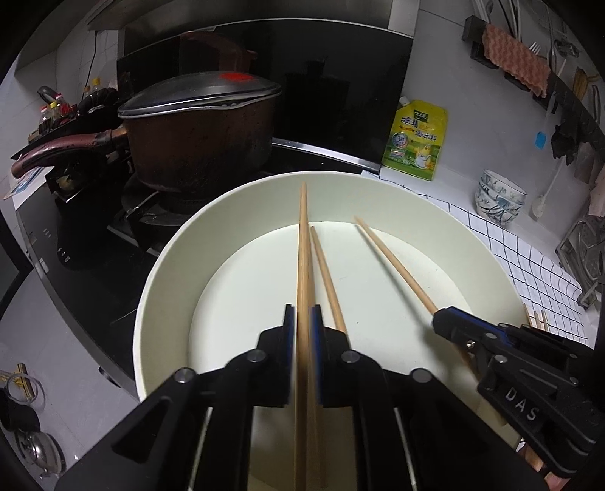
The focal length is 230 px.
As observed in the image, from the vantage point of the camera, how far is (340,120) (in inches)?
15.90

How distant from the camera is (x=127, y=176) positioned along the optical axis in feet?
1.134

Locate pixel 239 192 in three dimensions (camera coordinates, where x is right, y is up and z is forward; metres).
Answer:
(-0.051, 0.050, 0.180)

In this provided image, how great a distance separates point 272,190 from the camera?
20.4 centimetres

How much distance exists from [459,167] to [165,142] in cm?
57.3

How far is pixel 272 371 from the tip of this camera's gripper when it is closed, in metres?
0.057

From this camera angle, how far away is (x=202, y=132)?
168 millimetres

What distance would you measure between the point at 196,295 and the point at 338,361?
0.129m

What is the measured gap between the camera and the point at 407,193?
220 mm

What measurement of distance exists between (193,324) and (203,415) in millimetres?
104

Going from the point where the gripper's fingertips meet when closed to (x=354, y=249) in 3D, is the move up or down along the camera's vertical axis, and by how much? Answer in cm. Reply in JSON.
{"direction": "up", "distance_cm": 3.9}

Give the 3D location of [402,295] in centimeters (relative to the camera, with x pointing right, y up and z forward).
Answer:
(9.2, -3.9, 19.8)

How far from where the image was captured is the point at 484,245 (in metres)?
0.178

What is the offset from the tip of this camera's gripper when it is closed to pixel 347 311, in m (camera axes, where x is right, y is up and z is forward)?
(0.037, -0.012, 0.050)

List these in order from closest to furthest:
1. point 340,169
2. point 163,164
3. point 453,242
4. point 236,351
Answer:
point 236,351
point 163,164
point 453,242
point 340,169

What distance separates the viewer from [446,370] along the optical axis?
14.6 cm

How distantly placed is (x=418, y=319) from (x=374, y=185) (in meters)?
0.139

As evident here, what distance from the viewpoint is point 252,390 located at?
2.60 inches

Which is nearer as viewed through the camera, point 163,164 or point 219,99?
point 219,99

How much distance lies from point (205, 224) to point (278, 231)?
0.279ft

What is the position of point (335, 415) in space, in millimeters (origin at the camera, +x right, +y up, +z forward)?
(22, -105, 123)

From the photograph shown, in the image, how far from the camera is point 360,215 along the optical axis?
24.8 cm

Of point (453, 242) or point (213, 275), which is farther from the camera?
point (453, 242)

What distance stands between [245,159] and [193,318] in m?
0.160

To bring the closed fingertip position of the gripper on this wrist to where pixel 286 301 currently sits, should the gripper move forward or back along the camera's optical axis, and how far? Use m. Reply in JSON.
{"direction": "forward", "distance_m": 0.050}

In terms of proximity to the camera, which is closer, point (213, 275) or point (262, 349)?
point (262, 349)

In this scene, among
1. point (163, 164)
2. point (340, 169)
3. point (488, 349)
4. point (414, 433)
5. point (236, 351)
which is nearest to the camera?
point (414, 433)
